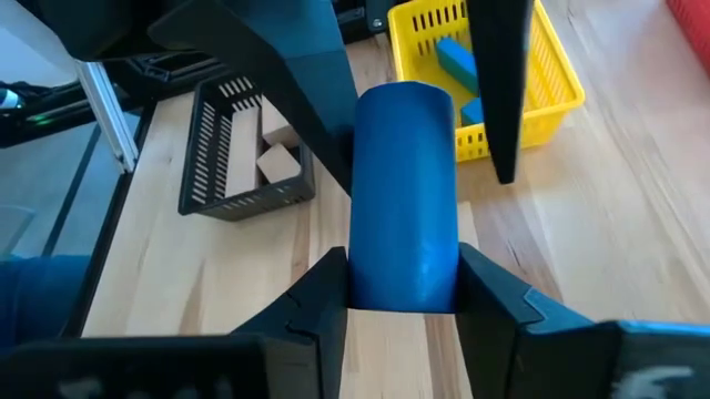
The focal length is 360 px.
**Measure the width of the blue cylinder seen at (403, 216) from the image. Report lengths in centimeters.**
2.8cm, roughly.

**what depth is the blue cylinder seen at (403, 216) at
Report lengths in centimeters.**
Somewhere near 9.1cm.

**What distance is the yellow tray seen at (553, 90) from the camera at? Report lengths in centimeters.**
It's 25.9cm away.

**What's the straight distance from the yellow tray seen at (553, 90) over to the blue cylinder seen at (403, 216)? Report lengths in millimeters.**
Best guess: 227mm.

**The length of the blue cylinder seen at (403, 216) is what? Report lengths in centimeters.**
Approximately 6.1cm.

